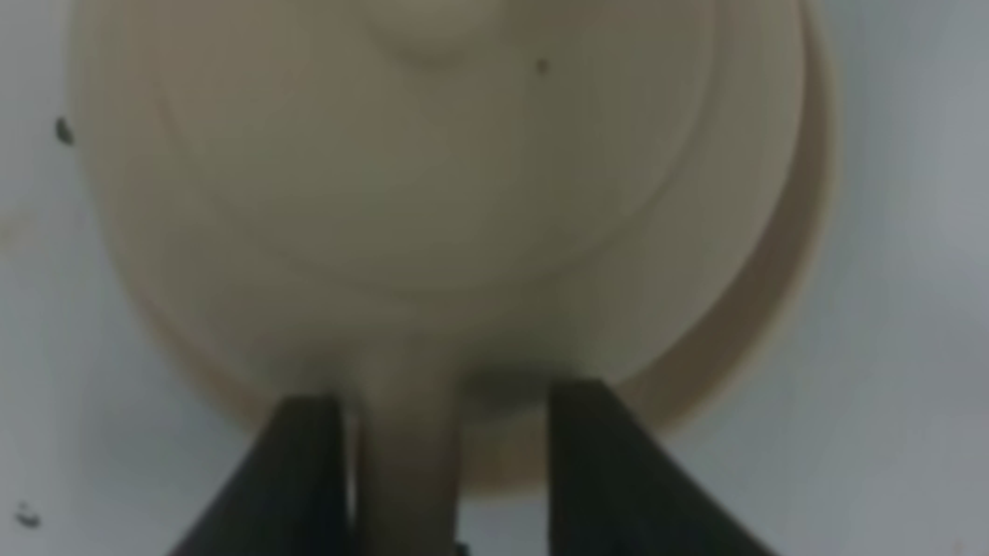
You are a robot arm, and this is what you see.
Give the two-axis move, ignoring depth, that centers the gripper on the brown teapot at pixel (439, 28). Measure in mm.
right 3; up 37

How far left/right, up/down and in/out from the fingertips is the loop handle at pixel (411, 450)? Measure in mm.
left 1; down 3; forward 1

